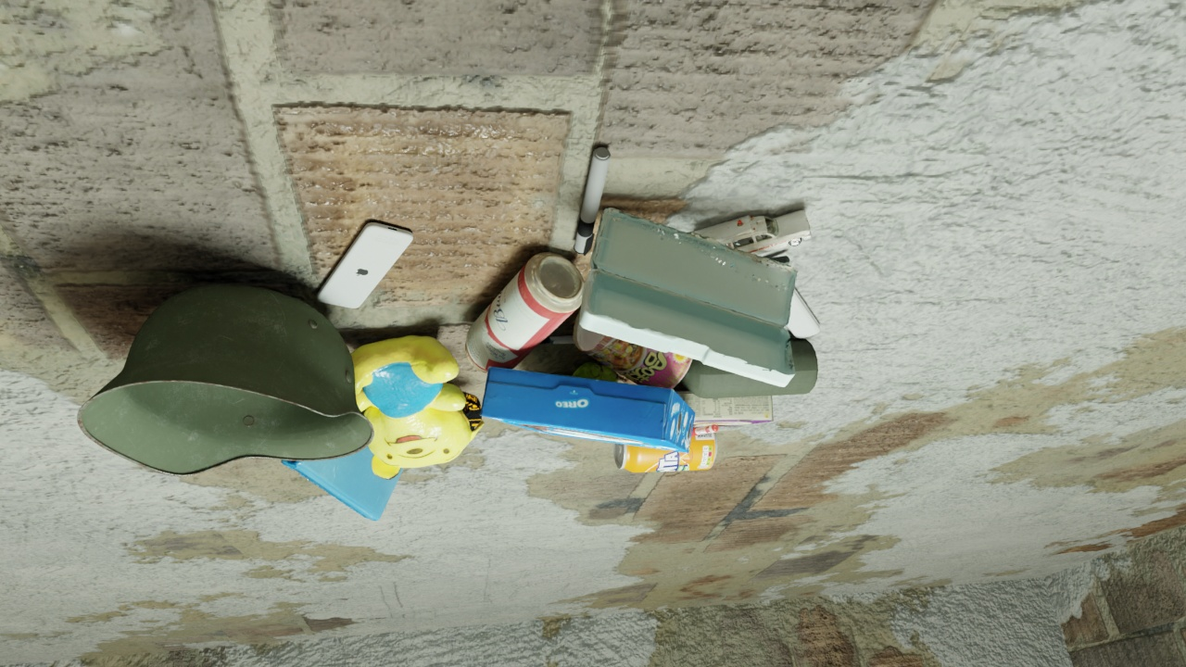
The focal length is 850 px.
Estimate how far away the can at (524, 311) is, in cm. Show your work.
Opposite edges: (573, 263), (477, 366)
Physical size ≈ 14.6 cm
Apparent size = √((573 − 477)² + (366 − 263)²) = 141 px
Depth = focal length × physical size / apparent size = 850 × 14.6 / 141 = 88.0 cm
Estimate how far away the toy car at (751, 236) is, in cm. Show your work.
Opposite edges: (693, 233), (808, 220)
Physical size ≈ 11.1 cm
Apparent size = √((808 − 693)² + (233 − 220)²) = 116 px
Depth = focal length × physical size / apparent size = 850 × 11.1 / 116 = 81.3 cm
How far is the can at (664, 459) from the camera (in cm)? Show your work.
Opposite edges: (614, 452), (716, 447)
Physical size ≈ 15.0 cm
Apparent size = √((716 − 614)² + (452 − 447)²) = 102 px
Depth = focal length × physical size / apparent size = 850 × 15.0 / 102 = 125.0 cm
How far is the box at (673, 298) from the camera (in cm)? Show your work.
Opposite edges: (587, 279), (790, 339)
Physical size ≈ 19.2 cm
Apparent size = √((790 − 587)² + (339 − 279)²) = 212 px
Depth = focal length × physical size / apparent size = 850 × 19.2 / 212 = 77.0 cm
